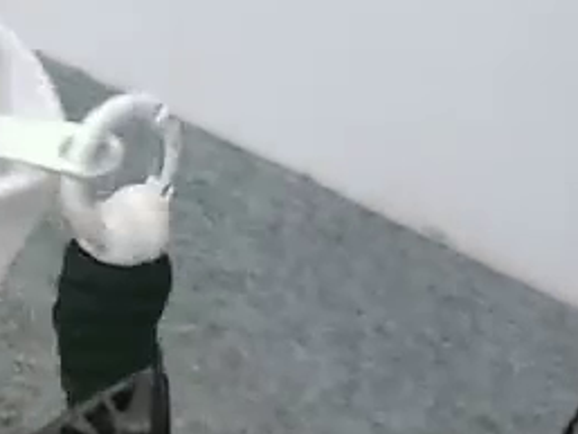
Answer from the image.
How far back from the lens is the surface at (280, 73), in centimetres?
43.0 cm
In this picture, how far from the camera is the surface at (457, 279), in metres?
0.435 m
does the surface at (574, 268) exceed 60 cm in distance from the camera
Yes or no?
No
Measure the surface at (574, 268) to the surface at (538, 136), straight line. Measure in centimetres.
6.5 cm
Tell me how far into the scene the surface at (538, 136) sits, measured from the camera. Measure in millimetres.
409 mm
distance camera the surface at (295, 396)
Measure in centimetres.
36.4 cm
